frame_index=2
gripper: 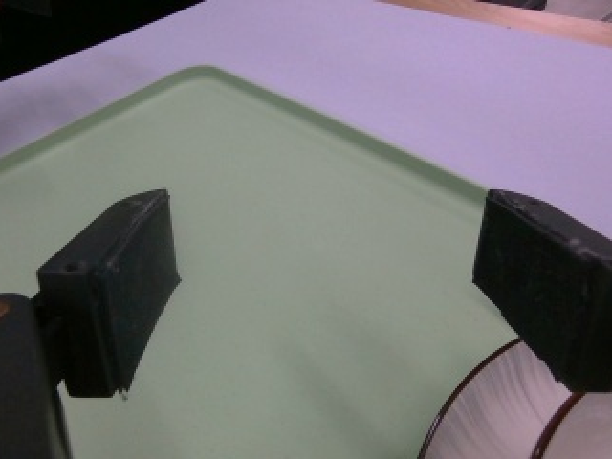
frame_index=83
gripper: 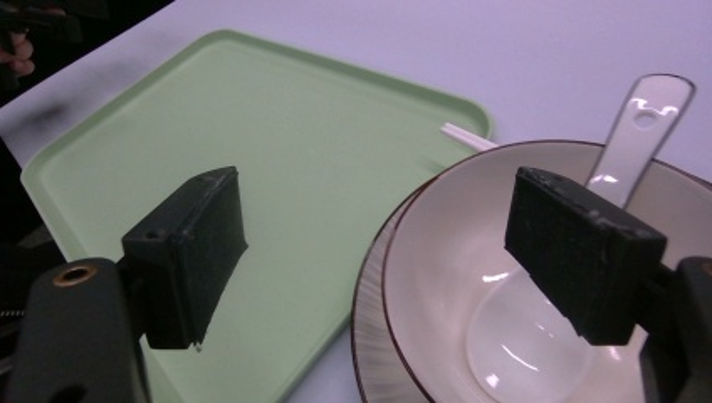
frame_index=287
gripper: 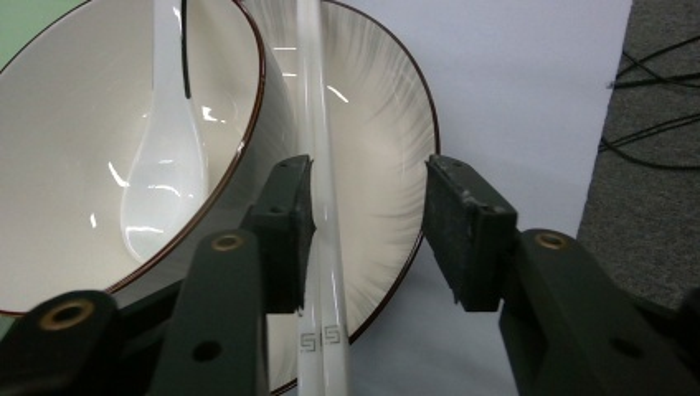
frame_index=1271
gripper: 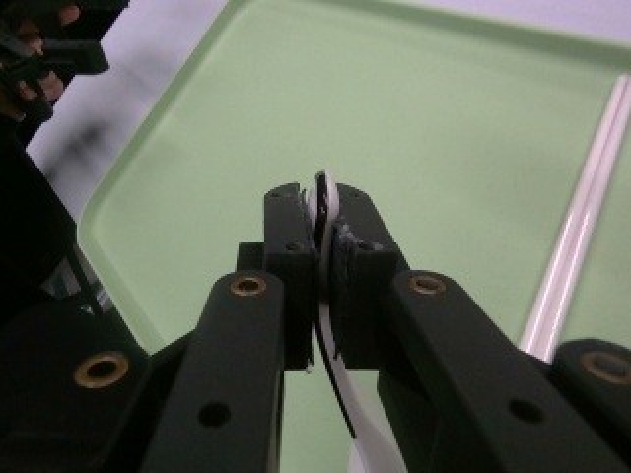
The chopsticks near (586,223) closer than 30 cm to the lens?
yep

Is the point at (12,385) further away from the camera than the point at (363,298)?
yep

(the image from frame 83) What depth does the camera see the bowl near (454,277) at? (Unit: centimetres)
roughly 15.9 cm

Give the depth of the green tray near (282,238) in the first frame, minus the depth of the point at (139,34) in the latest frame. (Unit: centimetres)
-20.2 cm

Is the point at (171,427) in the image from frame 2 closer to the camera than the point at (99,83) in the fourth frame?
yep

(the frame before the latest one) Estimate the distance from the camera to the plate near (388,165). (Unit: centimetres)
roughly 14.6 cm

